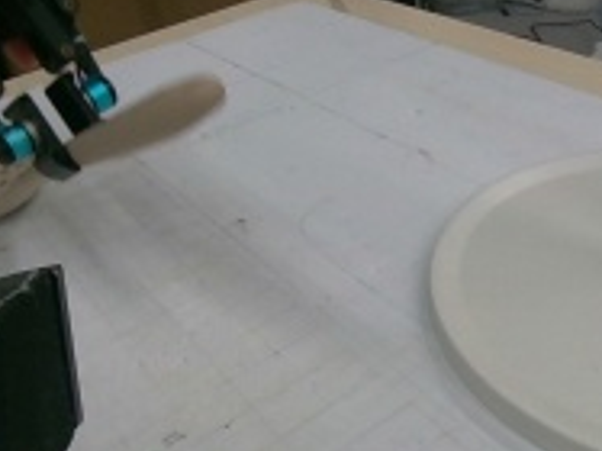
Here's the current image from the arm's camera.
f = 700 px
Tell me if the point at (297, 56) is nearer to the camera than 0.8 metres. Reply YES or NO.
YES
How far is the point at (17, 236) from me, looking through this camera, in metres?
Around 0.40 metres
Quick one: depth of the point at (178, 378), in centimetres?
Around 29 centimetres
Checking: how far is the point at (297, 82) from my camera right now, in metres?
Around 0.53 metres
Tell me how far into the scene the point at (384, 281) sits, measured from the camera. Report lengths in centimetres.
Around 32 centimetres
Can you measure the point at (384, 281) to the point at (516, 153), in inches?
Around 5 inches
